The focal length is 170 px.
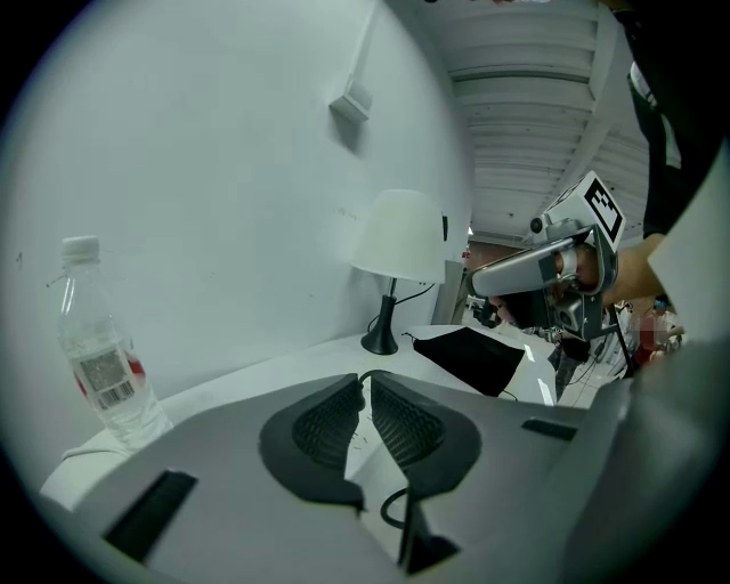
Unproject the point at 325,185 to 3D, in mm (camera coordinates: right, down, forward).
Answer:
(-81, -217, 312)

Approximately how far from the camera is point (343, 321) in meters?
0.452

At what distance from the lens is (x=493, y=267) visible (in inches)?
4.95

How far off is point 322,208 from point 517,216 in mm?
4784

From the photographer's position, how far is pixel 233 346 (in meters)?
0.244

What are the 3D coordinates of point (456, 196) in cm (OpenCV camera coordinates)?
(67.0, -70.3, 108.6)

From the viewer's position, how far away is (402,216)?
0.295m

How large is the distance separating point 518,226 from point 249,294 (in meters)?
5.692

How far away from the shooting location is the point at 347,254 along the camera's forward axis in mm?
409

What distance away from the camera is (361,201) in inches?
15.65

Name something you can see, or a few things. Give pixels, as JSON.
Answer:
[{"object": "bottle", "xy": [103, 354]}]

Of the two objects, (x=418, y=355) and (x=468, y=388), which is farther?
(x=418, y=355)

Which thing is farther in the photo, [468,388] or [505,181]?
[505,181]

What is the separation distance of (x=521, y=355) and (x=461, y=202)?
4.151ft

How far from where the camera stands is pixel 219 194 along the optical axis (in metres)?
0.181

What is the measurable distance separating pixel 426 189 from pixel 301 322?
0.716m

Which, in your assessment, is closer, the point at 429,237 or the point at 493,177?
the point at 429,237

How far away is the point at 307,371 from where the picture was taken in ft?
0.978
